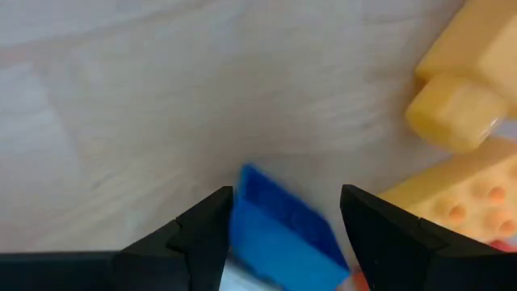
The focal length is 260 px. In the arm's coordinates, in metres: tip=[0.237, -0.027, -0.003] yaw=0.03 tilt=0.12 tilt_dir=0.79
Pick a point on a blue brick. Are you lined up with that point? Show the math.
Blue brick: pixel (282, 230)
Where the gripper would land: (284, 193)
Offset right in the picture ≈ -0.004 m
Offset up in the picture ≈ -0.005 m
Picture right, in the arm's axes = (cos(yaw), sin(yaw)) = (cos(0.03), sin(0.03)) = (1.000, 0.030)
Picture up, in the arm's axes = (-sin(yaw), cos(yaw)) = (-0.030, 1.000)
Move = offset right × picture right + offset up × picture up = -0.004 × (1.000, 0.030) + (-0.005) × (-0.030, 1.000) = (-0.004, -0.005) m
New position = tip + move = (0.237, -0.027) + (-0.004, -0.005) = (0.233, -0.032) m
Distance to move = √((-0.004)² + (-0.005)²) = 0.006 m
Lined up (within 0.02 m)? 0.006 < 0.02, so yes
